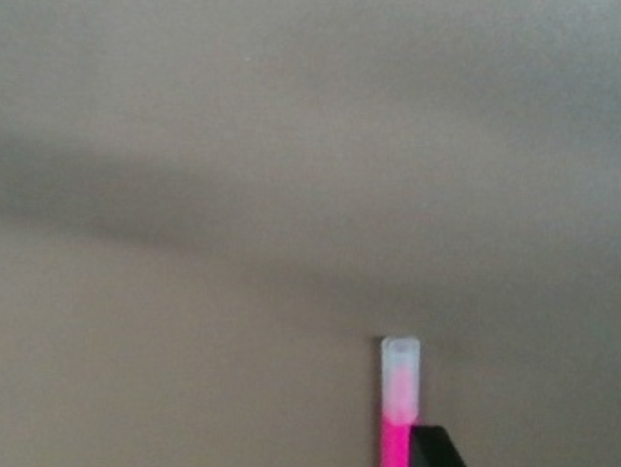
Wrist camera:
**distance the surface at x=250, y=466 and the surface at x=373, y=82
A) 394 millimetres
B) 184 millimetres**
B)

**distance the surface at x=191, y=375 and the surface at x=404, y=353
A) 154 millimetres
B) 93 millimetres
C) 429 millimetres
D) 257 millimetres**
B)

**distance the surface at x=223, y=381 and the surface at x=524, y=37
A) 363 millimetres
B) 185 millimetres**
B)

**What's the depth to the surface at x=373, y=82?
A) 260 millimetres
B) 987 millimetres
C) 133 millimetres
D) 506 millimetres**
A)

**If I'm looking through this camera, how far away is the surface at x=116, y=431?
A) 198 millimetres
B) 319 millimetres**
B)

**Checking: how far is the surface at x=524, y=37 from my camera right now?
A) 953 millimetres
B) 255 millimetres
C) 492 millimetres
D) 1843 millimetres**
B)

